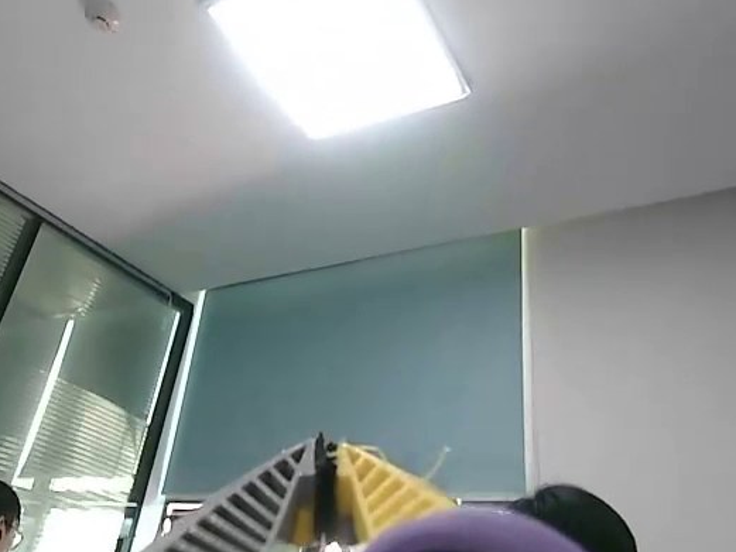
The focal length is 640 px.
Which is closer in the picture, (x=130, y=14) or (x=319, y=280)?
(x=130, y=14)

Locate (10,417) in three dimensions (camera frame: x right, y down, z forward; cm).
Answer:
(-161.5, 63.8, 291.8)

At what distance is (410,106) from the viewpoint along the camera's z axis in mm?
2320

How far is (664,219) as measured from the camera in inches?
100.11

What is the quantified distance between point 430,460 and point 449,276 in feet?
2.775

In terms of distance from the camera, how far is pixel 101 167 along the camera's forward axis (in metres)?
2.923

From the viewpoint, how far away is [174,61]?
233.2cm

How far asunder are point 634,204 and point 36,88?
2.442 metres

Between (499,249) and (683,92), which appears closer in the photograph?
(683,92)

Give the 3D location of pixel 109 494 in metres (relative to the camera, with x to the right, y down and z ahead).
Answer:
(-1.293, 1.094, 3.239)

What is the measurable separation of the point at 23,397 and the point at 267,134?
1.684 metres

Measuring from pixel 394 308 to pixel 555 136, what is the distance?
112.2 cm

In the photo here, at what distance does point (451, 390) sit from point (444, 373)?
0.284ft

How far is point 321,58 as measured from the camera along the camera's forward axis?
219.8 cm

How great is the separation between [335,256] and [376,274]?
0.242 metres

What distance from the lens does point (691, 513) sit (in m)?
2.032

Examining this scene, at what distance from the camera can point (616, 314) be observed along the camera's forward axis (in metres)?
2.470

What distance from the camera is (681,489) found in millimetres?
2080

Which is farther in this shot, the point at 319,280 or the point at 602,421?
the point at 319,280

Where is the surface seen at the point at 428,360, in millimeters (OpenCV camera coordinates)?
(267, 372, 2828)

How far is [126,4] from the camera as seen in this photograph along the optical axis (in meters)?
2.146
